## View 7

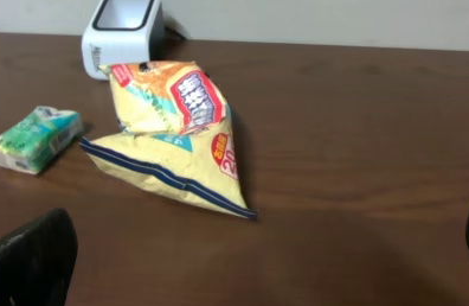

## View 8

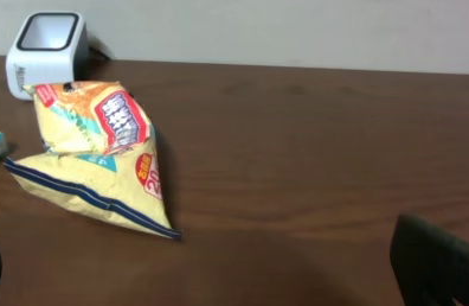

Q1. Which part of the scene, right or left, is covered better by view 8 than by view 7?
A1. right

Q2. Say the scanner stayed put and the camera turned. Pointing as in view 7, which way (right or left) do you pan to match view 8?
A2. right

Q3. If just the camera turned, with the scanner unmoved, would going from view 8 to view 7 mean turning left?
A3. yes

